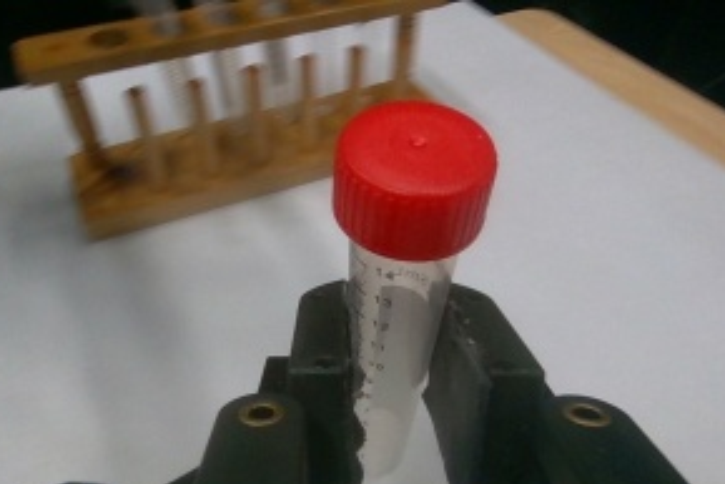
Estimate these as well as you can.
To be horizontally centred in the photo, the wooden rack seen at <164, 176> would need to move right.
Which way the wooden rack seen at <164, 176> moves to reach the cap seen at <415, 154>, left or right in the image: right.
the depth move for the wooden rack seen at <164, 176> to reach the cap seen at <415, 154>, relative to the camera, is closer
